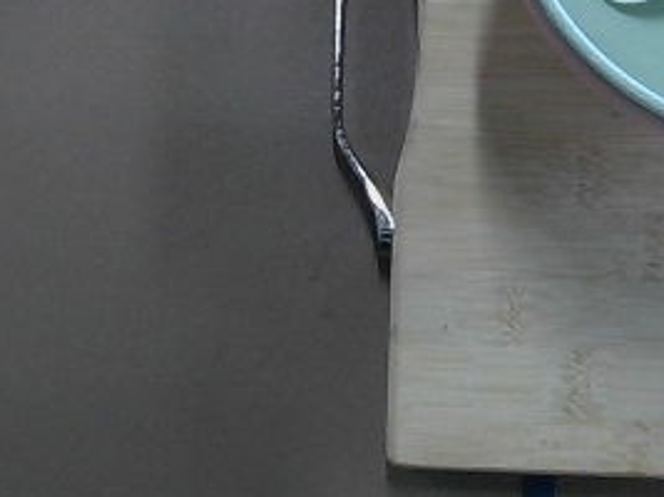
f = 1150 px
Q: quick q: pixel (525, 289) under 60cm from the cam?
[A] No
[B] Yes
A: B
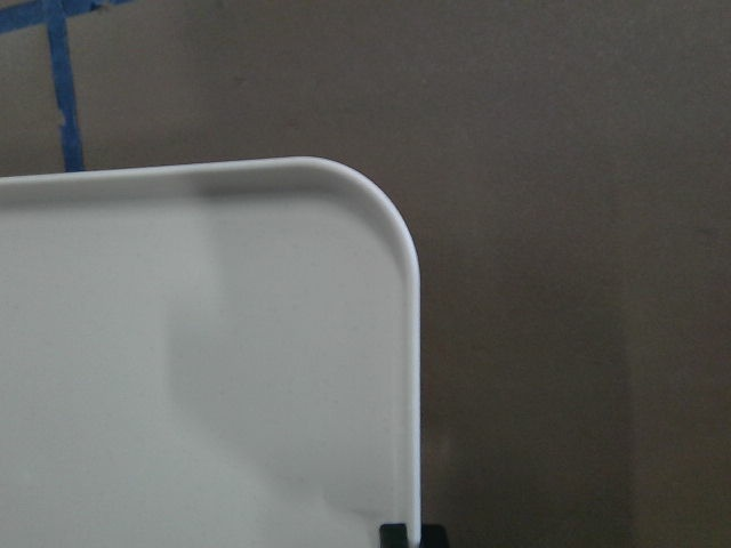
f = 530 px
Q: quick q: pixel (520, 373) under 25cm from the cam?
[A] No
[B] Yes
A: B
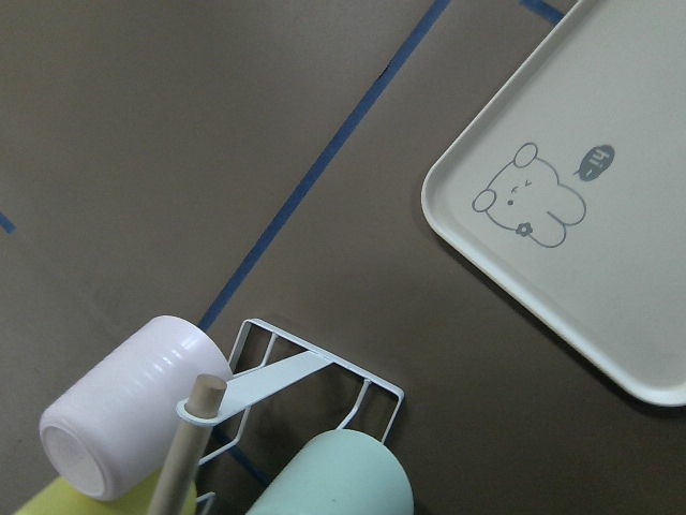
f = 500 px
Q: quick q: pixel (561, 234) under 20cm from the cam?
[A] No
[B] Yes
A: A
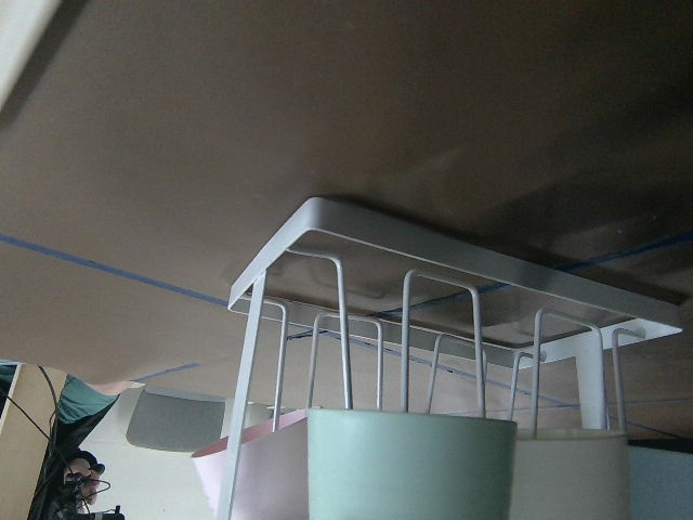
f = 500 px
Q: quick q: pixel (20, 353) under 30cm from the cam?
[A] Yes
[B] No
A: B
